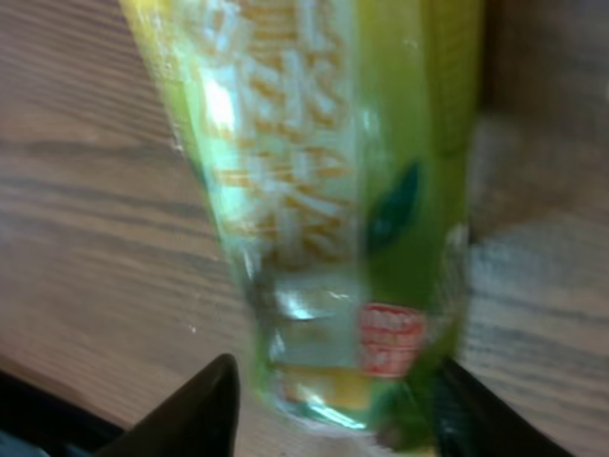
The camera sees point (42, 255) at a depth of 19cm.
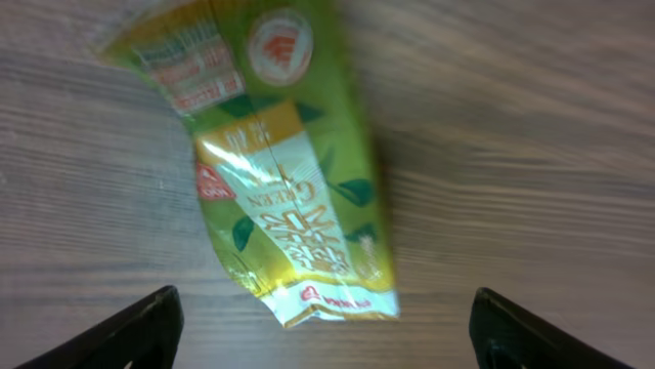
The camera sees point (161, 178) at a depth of 14cm.
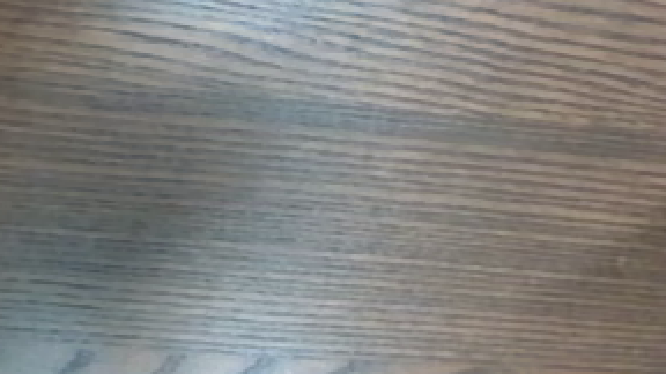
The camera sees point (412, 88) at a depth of 25cm.
